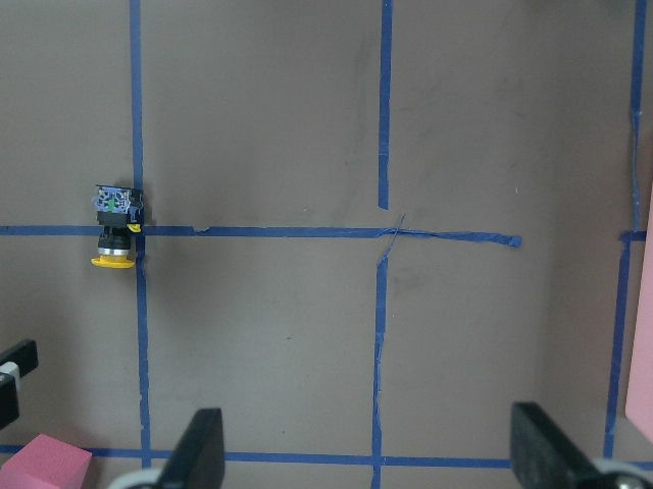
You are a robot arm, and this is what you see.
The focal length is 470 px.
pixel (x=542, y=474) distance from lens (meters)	0.124
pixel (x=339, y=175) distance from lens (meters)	0.460
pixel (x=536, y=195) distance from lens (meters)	0.455
